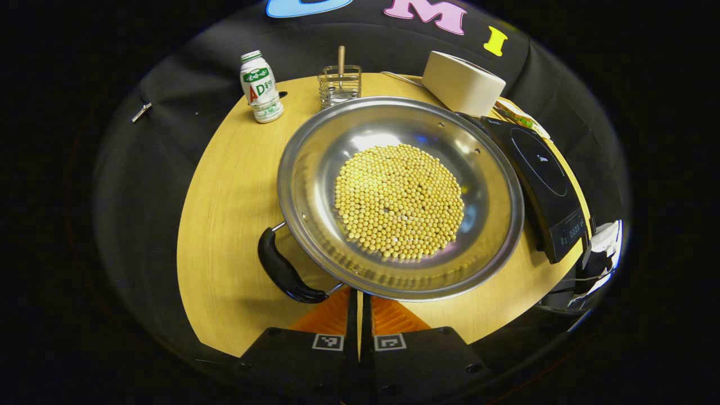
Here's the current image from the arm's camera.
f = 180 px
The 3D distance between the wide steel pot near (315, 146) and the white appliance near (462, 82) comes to 36.9cm.
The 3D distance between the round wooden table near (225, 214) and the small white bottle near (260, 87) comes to 25.3cm.
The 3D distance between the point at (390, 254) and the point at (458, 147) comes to 18.7cm.
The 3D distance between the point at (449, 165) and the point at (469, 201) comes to 6.4cm.
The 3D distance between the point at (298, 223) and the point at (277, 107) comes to 31.4cm.
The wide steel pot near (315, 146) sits 18.0cm from the camera.
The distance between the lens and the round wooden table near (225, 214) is 20.5cm.
